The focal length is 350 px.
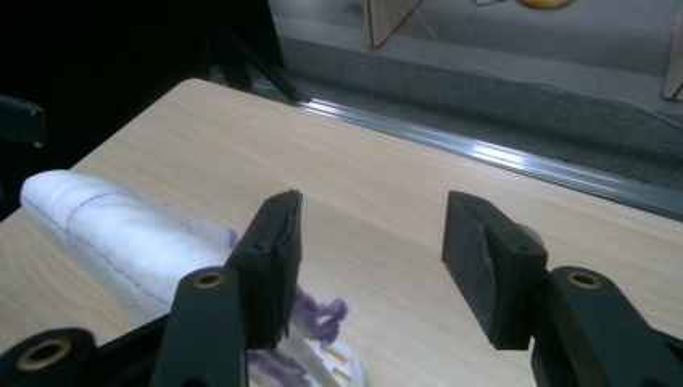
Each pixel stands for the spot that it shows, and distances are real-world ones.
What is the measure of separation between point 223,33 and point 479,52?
1082 millimetres

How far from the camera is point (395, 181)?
38.1 cm

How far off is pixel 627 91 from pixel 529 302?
5.236ft

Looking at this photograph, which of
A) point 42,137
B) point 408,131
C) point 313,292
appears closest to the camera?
point 42,137

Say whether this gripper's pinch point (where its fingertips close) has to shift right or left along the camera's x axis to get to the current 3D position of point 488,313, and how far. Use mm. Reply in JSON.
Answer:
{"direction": "right", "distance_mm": 24}

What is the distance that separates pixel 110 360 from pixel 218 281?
2.1cm

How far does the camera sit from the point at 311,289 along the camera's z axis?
1.051 ft

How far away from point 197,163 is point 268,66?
3.654ft

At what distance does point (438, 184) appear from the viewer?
0.370 m

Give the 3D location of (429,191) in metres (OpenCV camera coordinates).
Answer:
(0.093, -0.004, 0.366)

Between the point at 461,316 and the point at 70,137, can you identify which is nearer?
the point at 461,316

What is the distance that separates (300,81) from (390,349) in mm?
1493

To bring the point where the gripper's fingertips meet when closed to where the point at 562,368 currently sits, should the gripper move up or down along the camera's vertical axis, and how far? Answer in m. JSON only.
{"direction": "down", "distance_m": 0.024}

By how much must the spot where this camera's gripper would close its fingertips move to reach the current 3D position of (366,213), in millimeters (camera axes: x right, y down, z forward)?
(18, 11, 249)

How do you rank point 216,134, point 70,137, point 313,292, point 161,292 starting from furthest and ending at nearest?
point 70,137
point 216,134
point 313,292
point 161,292

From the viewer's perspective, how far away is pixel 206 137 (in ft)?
1.561

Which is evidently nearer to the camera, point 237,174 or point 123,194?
point 123,194

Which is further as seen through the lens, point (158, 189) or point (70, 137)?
point (70, 137)

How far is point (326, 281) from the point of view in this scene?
0.323 meters

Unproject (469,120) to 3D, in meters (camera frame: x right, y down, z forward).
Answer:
(0.479, -0.276, 1.290)

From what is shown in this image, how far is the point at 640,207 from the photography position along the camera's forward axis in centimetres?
97.6

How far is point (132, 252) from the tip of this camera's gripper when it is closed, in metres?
0.088

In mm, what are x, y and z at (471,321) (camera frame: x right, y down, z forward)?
(106, 103, 282)

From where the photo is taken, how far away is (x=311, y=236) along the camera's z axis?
1.168 feet

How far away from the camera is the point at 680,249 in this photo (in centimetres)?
28.9

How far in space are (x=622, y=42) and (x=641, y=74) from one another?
8.77 inches

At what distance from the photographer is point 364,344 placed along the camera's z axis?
28.5cm
